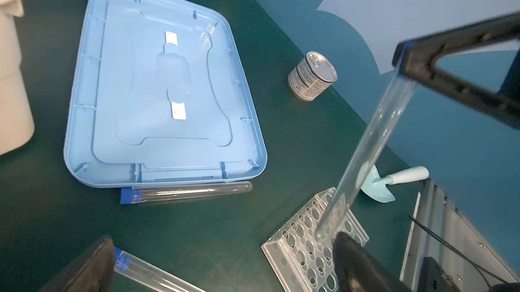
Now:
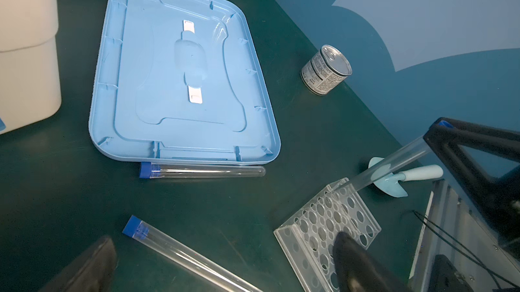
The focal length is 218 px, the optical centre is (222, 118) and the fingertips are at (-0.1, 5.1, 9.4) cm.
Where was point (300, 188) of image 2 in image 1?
[288, 200]
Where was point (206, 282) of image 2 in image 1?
out of view
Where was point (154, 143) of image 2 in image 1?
[135, 165]
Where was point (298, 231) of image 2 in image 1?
[285, 246]
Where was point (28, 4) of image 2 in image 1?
out of view
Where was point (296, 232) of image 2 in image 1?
[282, 247]
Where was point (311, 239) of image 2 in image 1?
[299, 252]
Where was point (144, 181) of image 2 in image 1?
[125, 206]
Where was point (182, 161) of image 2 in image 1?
[165, 184]
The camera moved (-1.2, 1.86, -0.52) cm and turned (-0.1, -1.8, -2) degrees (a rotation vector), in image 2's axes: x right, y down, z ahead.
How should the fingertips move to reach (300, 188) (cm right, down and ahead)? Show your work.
Match in image 1: (288, 200)
Lens distortion: small, but non-square pixels can throw off triangulation
Estimated depth ≈ 31.3 cm
Right of the camera ≈ 11.1 cm
Down from the camera ≈ 9.3 cm
Offset = (right, down, depth) - fingertips = (11.1, 9.3, 31.3) - (-0.1, 5.1, 9.4) = (11.2, 4.2, 21.9) cm
Is that point where the fingertips would close? no
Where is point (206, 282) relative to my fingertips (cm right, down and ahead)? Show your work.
Match in image 1: out of view, so can't triangulate
Estimated depth ≈ 21.0 cm
Right of the camera ≈ -1.5 cm
Down from the camera ≈ 14.6 cm
Offset = (right, down, depth) - fingertips = (-1.5, 14.6, 21.0) - (-0.1, 5.1, 9.4) = (-1.4, 9.5, 11.6) cm
Is that point where the fingertips would close? no
